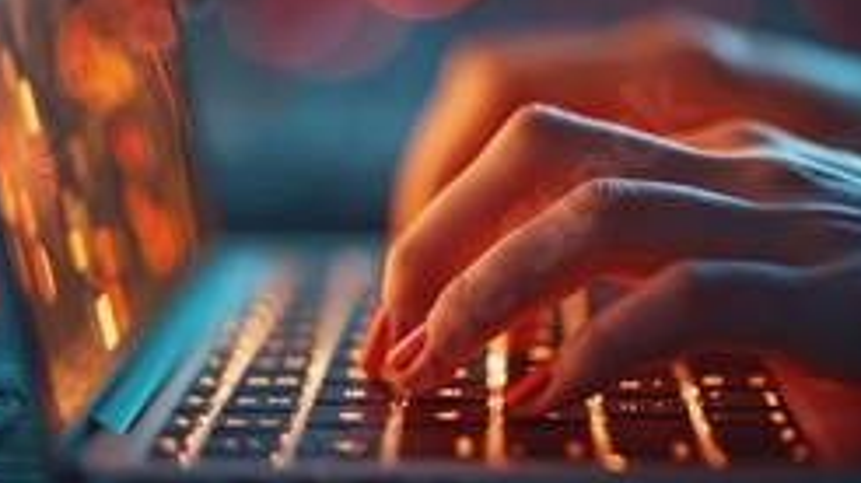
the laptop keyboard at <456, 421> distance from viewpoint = 21.3in
